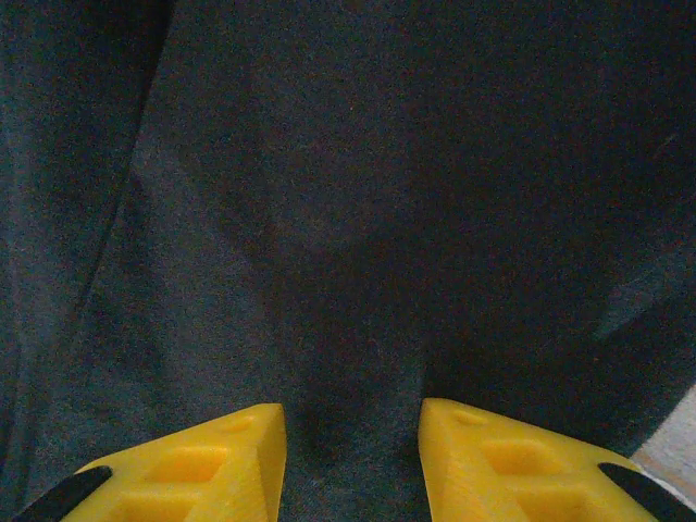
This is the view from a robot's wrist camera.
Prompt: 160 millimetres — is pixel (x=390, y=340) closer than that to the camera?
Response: Yes

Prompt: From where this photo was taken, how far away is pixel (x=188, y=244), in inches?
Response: 4.4 inches from the camera.

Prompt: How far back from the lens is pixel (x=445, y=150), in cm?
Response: Pixel (x=445, y=150) sits about 8.3 centimetres away.

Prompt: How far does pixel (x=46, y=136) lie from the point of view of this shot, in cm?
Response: Pixel (x=46, y=136) sits about 12.5 centimetres away.

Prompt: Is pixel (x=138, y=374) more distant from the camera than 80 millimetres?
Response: Yes

